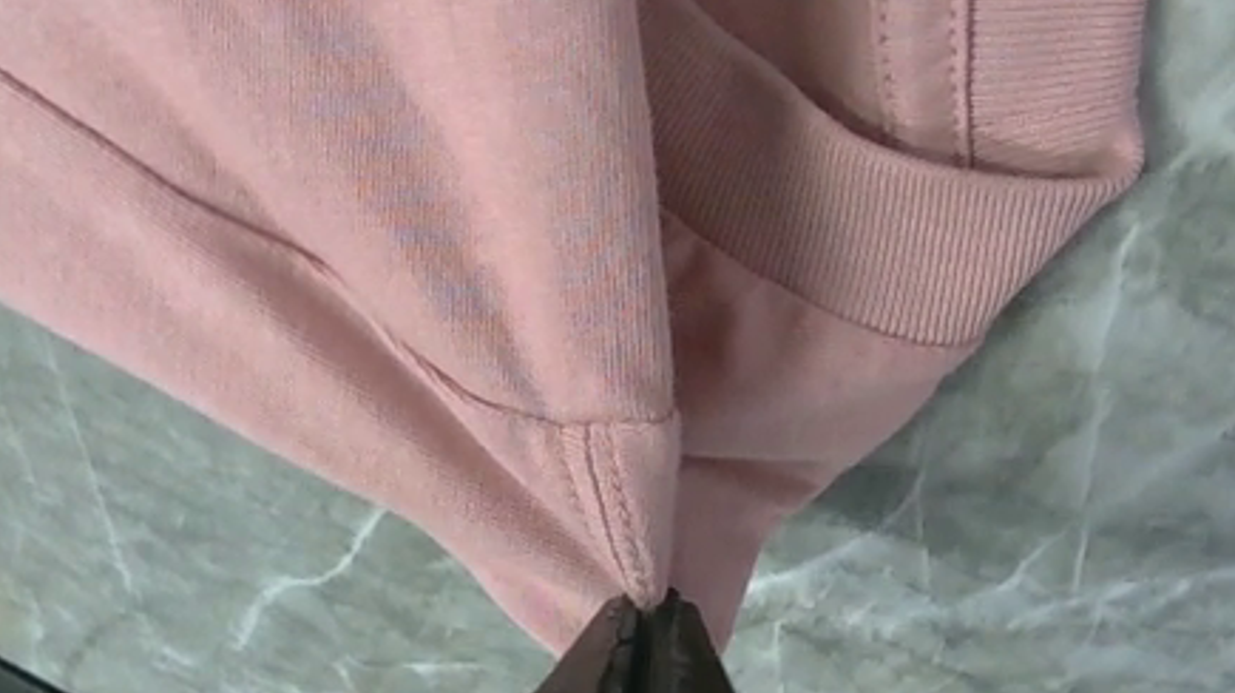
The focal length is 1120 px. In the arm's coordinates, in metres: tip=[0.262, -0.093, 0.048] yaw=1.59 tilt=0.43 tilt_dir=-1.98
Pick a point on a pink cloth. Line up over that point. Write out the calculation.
Pink cloth: pixel (563, 171)
Going straight down, the gripper lands at: (686, 563)
Offset right in the image ~ -0.016 m
Offset up in the image ~ 0.054 m
Image right, in the arm's axes = (cos(yaw), sin(yaw)) = (cos(1.59), sin(1.59)) = (-0.019, 1.000)
Image up, in the arm's axes = (-sin(yaw), cos(yaw)) = (-1.000, -0.019)
Move = offset right * image right + offset up * image up = -0.016 * (-0.019, 1.000) + 0.054 * (-1.000, -0.019) = (-0.054, -0.017) m
Goal = tip + move = (0.262, -0.093) + (-0.054, -0.017) = (0.208, -0.110) m
Length of the move = sqrt((-0.054)**2 + (-0.017)**2) = 0.057 m
Already lined up (within 0.02 m)? 0.057 >= 0.02, so no
